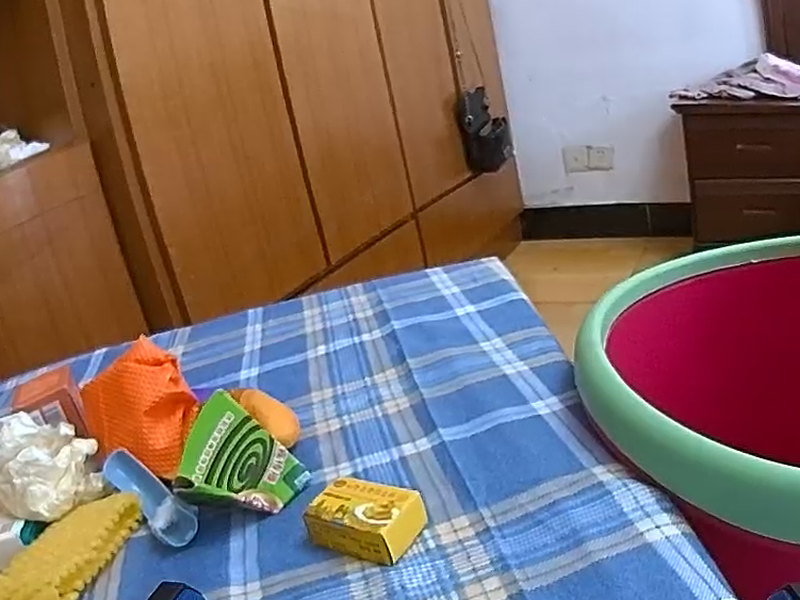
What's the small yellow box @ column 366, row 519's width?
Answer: I'd put it at 0.031 metres.
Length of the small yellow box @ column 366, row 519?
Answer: Maybe 0.046 metres.
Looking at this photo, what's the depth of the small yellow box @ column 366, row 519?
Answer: 0.240 metres from the camera.
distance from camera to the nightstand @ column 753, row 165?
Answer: Depth: 1.689 metres.
